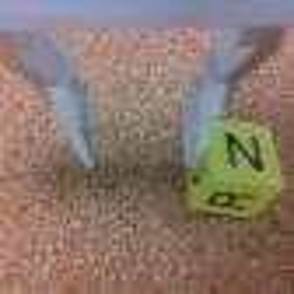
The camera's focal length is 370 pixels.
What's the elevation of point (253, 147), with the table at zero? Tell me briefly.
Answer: It's 3.9 cm up.
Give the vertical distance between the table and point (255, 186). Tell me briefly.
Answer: Its height is 3.6 cm.
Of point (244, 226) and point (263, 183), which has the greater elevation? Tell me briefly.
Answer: Point (263, 183) is higher.
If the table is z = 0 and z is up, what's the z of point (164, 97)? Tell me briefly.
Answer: It's 0.0 cm up.
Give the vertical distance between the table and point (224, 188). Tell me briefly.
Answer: Its height is 3.2 cm.
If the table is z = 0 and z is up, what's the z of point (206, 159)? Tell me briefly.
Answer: It's 3.7 cm up.
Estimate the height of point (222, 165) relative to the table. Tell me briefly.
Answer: It's 4.1 cm up.
